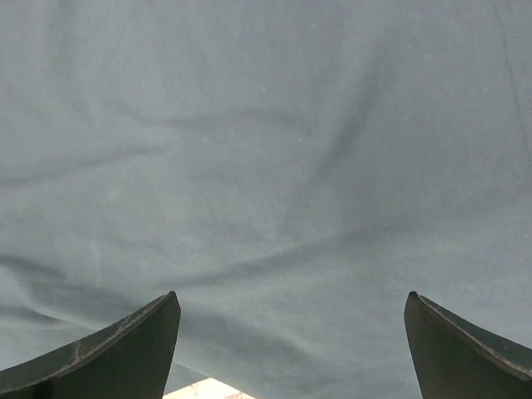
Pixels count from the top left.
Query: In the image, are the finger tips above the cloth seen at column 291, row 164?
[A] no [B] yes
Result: A
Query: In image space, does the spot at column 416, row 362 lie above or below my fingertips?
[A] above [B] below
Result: B
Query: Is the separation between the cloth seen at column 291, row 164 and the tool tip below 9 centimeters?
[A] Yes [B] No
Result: B
